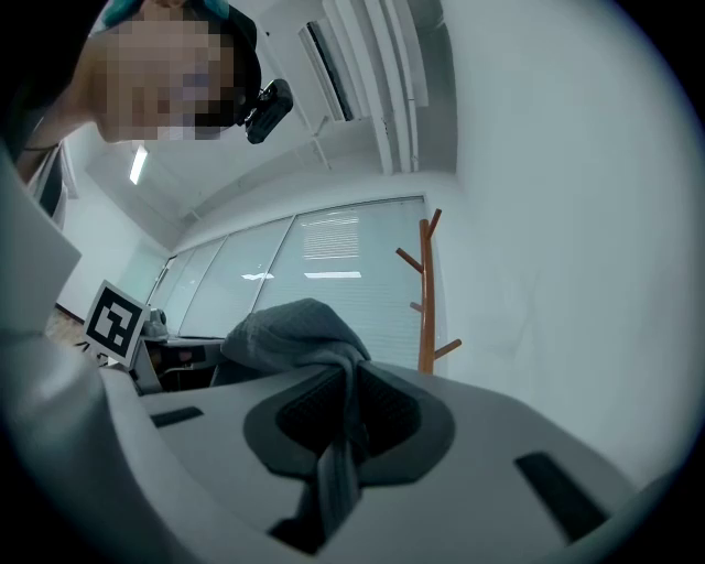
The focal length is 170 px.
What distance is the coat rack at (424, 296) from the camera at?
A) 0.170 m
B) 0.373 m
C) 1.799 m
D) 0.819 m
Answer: B)
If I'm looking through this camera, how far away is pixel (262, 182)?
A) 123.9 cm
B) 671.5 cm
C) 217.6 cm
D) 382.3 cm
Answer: C)
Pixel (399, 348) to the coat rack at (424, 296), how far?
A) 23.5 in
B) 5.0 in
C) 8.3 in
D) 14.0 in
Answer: D)
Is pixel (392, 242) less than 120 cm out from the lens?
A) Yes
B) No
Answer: A)
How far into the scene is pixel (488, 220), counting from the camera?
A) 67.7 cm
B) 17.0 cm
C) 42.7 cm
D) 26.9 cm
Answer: A)
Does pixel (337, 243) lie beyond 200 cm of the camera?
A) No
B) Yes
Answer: A)
